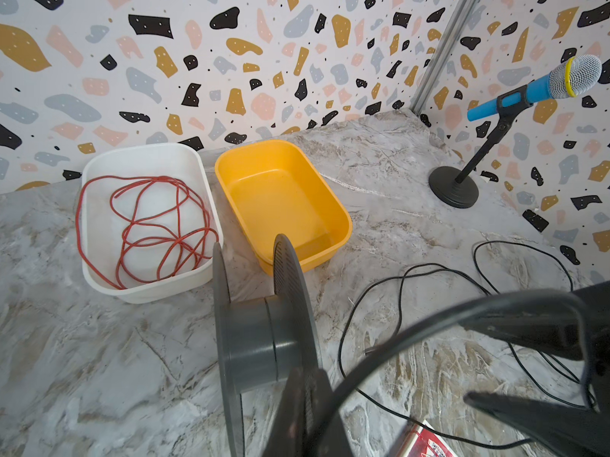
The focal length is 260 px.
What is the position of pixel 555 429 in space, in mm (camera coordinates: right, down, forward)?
(107, 80, 103)

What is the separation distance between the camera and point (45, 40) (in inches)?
13.67

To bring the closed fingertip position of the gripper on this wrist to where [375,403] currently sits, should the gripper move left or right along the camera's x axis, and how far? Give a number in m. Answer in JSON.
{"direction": "right", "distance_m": 0.092}

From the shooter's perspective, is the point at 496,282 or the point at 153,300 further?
the point at 496,282

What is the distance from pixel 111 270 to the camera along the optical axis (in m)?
0.368

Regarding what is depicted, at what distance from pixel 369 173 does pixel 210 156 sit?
34.3 centimetres

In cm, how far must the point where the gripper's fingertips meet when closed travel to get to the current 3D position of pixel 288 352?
13.0

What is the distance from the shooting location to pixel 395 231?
500mm

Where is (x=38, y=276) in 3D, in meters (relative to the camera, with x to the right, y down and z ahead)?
(-0.366, 0.062, 0.363)

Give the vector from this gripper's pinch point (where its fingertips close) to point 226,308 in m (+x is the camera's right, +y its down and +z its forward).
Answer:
(-0.068, 0.009, 0.126)

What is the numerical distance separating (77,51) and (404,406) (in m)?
0.629

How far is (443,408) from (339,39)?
0.637m

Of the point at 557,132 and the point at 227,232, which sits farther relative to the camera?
the point at 557,132

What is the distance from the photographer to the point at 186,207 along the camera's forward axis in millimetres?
455

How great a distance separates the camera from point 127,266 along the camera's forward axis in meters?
0.385

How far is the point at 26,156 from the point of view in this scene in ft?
1.376

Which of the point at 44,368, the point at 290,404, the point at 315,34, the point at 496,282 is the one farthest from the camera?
the point at 315,34

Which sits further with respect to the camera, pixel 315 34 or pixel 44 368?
pixel 315 34

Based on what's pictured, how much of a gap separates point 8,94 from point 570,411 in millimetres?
617

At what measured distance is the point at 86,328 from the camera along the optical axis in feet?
1.099

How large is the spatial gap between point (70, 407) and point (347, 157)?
589mm

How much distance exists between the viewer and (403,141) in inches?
26.48

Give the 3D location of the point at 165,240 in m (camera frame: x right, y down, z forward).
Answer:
(-0.218, 0.019, 0.410)

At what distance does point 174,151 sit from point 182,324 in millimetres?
271

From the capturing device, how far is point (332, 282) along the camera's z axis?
421 millimetres

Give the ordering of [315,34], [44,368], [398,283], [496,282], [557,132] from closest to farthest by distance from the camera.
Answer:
[44,368]
[398,283]
[496,282]
[315,34]
[557,132]

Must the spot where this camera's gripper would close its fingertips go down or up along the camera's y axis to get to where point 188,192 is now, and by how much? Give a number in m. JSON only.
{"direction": "up", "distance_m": 0.115}
